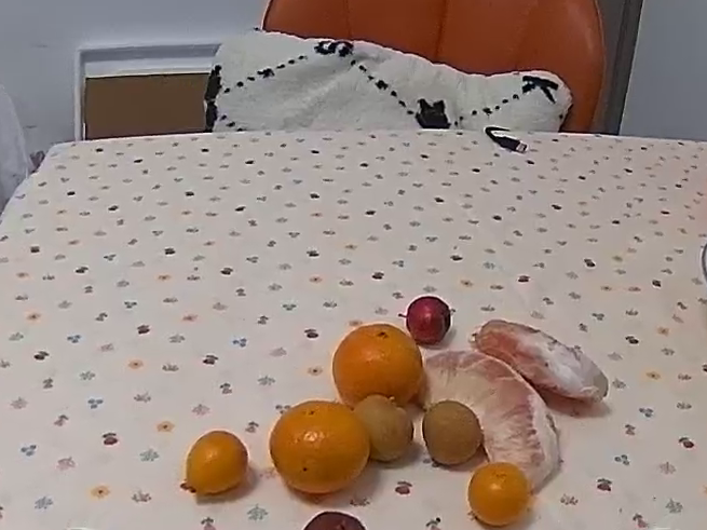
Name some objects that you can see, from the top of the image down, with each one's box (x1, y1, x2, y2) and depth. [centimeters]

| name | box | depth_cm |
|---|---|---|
| red cherry | [405, 296, 452, 346] | 40.8 |
| peeled pomelo segment | [471, 320, 609, 402] | 36.6 |
| orange fruit | [331, 323, 424, 406] | 35.4 |
| peeled pomelo segment | [424, 349, 560, 489] | 34.3 |
| orange fruit | [269, 400, 370, 494] | 30.8 |
| orange fruit | [185, 431, 248, 494] | 31.1 |
| orange fruit | [467, 463, 531, 527] | 30.6 |

